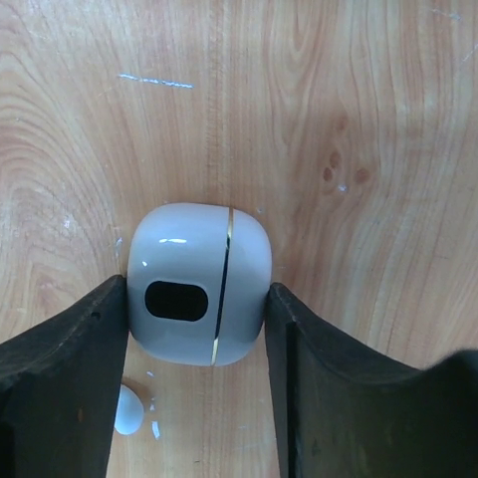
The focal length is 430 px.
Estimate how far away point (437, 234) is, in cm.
14.7
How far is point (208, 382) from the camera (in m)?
0.165
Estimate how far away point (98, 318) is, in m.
0.116
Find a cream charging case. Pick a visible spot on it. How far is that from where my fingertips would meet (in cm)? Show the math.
Where the fingertips would meet: pixel (196, 288), depth ≈ 14.9 cm
Cream charging case: pixel (198, 263), depth ≈ 12.5 cm
Forward = object depth - fingertip depth = 12.5 - 14.9 = -2.4 cm
Right of the fingertips ≈ 0.2 cm
Down from the fingertips ≈ -1.0 cm
Straight-line distance = √(forward² + right² + down²) = √((-2.4)² + 0.2² + (-1.0)²) = 2.6 cm
